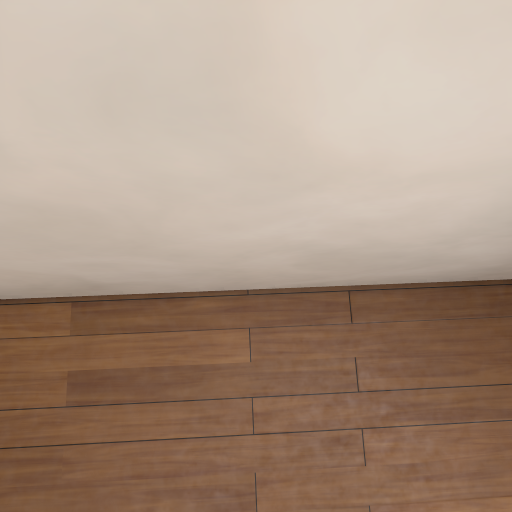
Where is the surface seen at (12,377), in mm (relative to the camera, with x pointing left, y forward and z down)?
(912, 1492, 455)

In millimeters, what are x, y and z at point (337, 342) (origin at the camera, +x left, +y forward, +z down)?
(-320, 1562, 339)

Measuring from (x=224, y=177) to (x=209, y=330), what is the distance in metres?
1.116

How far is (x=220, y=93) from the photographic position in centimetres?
34.6

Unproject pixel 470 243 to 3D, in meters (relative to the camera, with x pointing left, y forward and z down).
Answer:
(-0.517, 0.960, -0.030)

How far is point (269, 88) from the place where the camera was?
0.343m

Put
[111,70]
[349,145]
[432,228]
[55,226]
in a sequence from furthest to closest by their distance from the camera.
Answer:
[432,228] > [55,226] > [349,145] > [111,70]

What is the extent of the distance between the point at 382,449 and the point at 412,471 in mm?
131

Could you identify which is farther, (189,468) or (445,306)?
(445,306)

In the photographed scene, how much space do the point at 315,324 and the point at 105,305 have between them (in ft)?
2.720

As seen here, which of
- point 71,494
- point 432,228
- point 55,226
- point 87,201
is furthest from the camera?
point 71,494

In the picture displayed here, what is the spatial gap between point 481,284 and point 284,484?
1103 millimetres

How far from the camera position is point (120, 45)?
0.287 metres

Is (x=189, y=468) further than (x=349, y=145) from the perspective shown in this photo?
Yes

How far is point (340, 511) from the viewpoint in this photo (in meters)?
1.432

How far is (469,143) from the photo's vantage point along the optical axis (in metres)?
0.458

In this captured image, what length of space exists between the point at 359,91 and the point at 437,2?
0.097 meters

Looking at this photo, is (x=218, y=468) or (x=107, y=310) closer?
(x=218, y=468)

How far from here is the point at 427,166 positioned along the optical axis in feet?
1.687

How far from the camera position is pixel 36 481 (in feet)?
4.655

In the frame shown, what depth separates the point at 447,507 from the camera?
144.7cm

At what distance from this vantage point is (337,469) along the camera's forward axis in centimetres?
146.2

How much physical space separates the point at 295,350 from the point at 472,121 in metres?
1.248
